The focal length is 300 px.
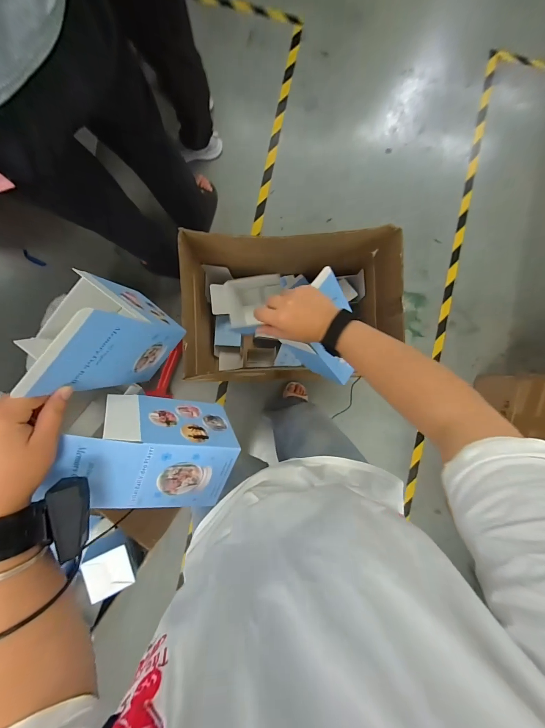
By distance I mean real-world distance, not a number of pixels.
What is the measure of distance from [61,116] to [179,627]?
28.84 inches

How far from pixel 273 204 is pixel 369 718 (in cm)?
146.8

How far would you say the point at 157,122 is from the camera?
79.0cm

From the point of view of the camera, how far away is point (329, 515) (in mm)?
291

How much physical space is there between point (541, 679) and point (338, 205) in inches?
58.20

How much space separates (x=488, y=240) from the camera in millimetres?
1396

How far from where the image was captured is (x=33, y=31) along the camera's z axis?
389mm

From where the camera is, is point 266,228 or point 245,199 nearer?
point 266,228

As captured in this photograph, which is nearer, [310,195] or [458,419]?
[458,419]

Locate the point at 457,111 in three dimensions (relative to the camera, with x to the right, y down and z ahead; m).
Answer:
(0.839, -1.146, 1.345)

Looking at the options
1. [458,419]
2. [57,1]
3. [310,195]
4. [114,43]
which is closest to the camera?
[458,419]

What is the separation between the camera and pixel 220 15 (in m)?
1.27

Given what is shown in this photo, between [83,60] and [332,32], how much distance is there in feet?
4.63

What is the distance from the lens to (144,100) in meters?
0.69

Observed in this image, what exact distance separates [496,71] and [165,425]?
2.11 m

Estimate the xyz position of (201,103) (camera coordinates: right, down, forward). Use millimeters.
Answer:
(-250, -917, 1043)

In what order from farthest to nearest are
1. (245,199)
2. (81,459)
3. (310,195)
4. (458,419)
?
(245,199)
(310,195)
(81,459)
(458,419)

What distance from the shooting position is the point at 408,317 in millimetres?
1311

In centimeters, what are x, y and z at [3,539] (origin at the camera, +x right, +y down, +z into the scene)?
(-22.2, 14.5, 24.5)

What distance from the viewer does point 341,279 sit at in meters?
1.16

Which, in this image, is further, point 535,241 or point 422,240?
point 535,241

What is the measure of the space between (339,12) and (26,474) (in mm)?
2000

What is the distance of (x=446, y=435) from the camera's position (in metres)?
0.29
